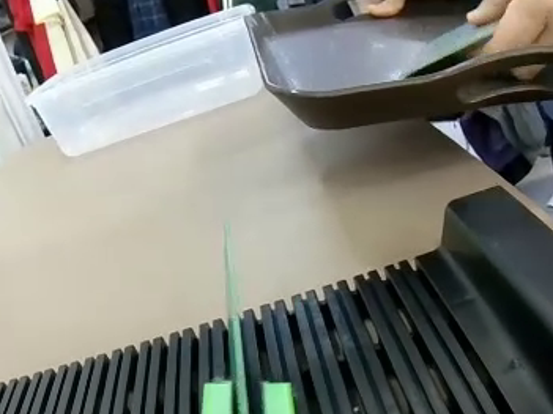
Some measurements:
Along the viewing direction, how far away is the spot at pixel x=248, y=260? The spot at pixel x=248, y=260 has a depth from the camera of 14 inches.
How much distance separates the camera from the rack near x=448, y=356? From the lens, the rack near x=448, y=356 is about 8 inches away.
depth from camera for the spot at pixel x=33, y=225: Seen from the camera, the spot at pixel x=33, y=225 lies at a depth of 22 inches.
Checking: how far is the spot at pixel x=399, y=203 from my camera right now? From where the picture was taken, the spot at pixel x=399, y=203 is about 15 inches away.
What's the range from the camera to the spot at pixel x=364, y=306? The image puts the spot at pixel x=364, y=306 at a depth of 10 inches.
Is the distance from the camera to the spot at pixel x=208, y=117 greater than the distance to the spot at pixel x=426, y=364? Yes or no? yes
